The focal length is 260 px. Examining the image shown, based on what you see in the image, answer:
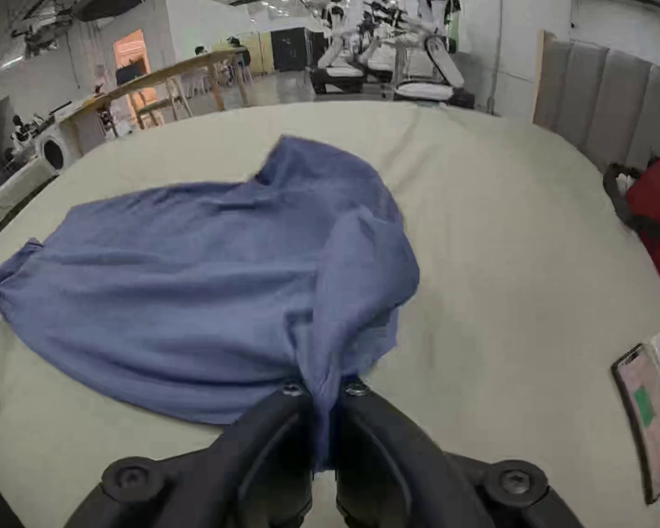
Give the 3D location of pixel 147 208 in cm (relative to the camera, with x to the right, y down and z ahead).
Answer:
(-27.7, -8.4, 33.5)

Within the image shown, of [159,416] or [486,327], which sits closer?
[159,416]

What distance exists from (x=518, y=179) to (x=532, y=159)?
0.160m

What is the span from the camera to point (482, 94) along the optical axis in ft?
7.842

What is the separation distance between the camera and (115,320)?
0.197 metres

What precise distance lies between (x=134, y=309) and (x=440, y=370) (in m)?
0.270

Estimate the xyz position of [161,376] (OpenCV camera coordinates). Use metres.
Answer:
(-0.130, 0.088, 0.166)

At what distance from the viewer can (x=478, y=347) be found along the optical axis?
18.0cm

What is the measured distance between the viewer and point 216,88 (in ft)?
4.519

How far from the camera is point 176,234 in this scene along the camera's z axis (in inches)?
11.18

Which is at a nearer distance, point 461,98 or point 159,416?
point 159,416

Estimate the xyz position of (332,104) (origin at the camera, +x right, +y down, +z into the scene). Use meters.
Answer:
(0.010, -0.517, 0.756)

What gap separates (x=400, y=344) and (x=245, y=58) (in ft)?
22.880

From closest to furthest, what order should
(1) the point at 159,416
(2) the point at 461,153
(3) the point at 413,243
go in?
(1) the point at 159,416
(3) the point at 413,243
(2) the point at 461,153

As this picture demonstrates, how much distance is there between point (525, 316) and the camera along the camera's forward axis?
19.2cm

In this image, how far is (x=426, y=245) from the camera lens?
259 mm

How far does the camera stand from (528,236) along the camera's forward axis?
263 millimetres

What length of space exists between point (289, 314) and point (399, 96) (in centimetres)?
235.1

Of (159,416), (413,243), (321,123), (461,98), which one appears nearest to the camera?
(159,416)

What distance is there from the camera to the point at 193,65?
121.9 cm

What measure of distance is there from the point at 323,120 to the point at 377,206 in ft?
1.442

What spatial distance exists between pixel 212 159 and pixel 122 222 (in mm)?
218

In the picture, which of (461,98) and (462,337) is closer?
(462,337)
